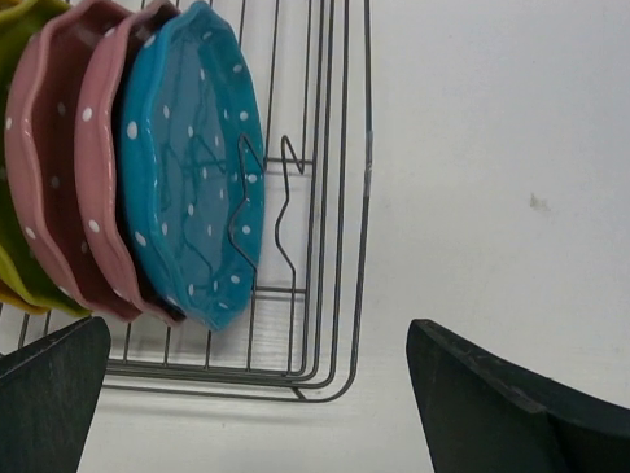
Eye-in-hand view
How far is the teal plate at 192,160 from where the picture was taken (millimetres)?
Looks like 301 millimetres.
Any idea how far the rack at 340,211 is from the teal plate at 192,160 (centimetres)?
I get 14.6 centimetres.
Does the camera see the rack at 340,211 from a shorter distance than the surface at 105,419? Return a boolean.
False
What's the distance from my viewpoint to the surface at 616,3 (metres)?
0.537 metres or so.
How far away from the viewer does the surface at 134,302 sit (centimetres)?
It's roughly 26.2 centimetres from the lens.
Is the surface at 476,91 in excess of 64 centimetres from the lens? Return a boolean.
False
